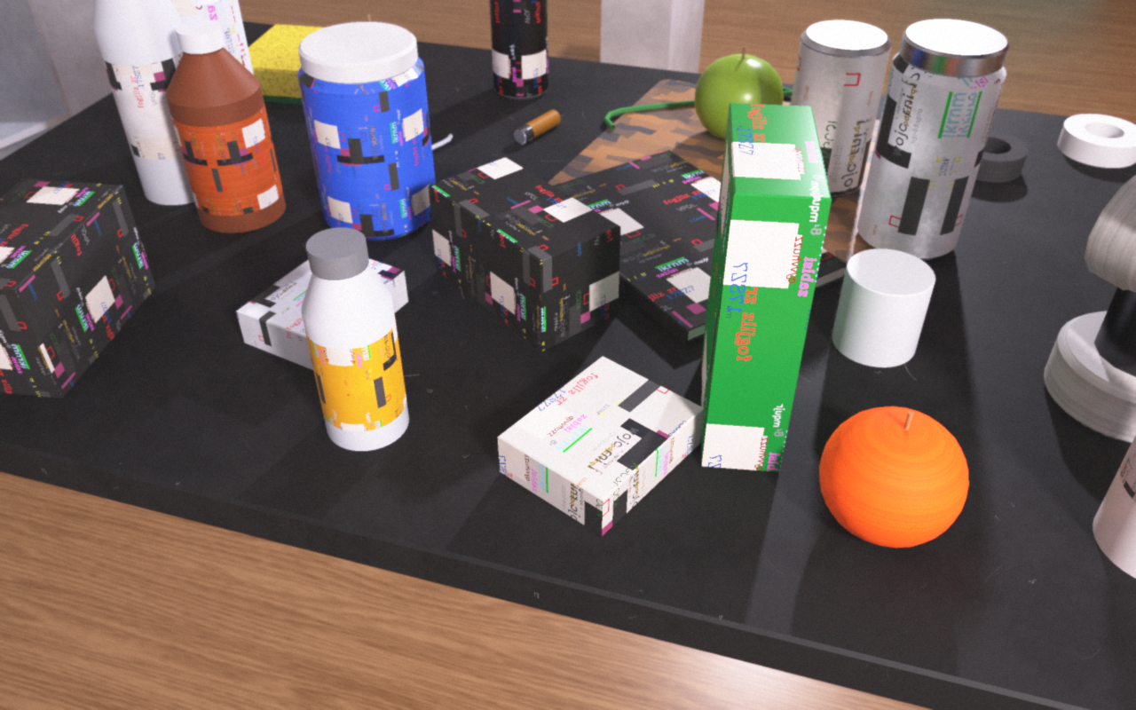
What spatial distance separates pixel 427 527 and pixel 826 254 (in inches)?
13.94

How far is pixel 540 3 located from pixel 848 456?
0.570 m

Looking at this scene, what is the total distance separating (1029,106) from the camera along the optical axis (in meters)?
2.432

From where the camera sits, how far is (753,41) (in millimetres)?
2789

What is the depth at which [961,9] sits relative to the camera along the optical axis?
2996 millimetres

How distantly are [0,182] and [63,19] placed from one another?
0.980m

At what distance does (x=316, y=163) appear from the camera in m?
0.701

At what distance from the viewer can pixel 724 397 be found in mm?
504

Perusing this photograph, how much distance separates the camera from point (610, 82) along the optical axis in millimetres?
957

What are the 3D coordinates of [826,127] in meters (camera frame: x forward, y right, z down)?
(0.729, 0.196, -0.173)

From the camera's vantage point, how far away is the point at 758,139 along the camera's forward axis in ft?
1.547

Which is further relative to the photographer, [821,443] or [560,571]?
[821,443]

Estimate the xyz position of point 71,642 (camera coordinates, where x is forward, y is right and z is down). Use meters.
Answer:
(1.202, -0.621, 0.359)

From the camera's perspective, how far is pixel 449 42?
2.790 meters

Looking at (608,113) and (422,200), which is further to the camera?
(608,113)

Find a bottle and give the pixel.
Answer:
[223, 134]

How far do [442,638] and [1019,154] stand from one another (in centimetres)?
85.0

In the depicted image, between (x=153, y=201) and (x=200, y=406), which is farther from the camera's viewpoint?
(x=153, y=201)
